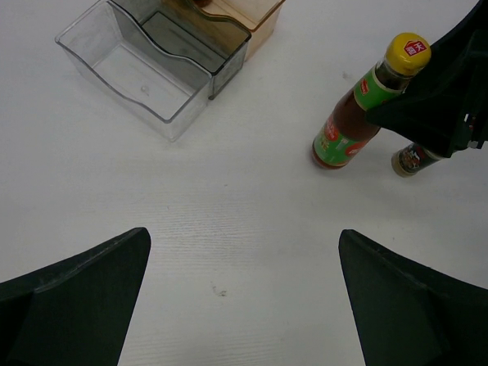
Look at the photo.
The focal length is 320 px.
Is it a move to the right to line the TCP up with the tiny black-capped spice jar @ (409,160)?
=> yes
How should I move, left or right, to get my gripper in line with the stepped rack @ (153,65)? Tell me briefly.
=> The side of the gripper that the stepped rack @ (153,65) is on is the left.
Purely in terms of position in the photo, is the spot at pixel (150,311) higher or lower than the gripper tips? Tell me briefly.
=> In the photo, the spot at pixel (150,311) appears lower than the gripper tips.
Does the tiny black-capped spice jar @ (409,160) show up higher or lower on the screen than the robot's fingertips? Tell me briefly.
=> In the photo, the tiny black-capped spice jar @ (409,160) appears higher than the robot's fingertips.
